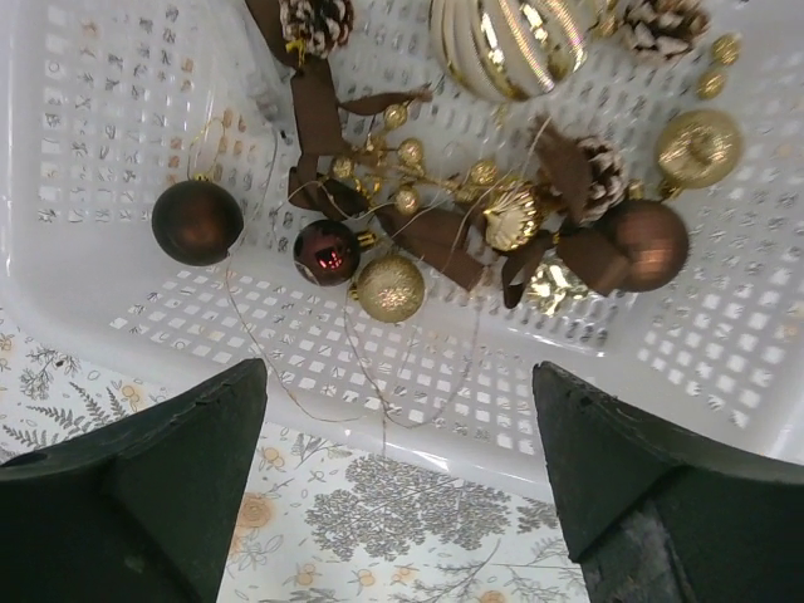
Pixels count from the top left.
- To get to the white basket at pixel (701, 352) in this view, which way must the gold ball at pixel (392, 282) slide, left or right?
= right
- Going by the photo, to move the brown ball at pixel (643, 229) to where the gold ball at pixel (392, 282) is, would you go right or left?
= left
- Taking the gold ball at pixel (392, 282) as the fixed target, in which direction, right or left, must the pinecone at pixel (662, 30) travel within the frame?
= left
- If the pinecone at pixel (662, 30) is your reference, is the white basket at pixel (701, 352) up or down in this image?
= down
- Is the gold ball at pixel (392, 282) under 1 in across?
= Nope.
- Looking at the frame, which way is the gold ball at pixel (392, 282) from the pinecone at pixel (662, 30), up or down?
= down
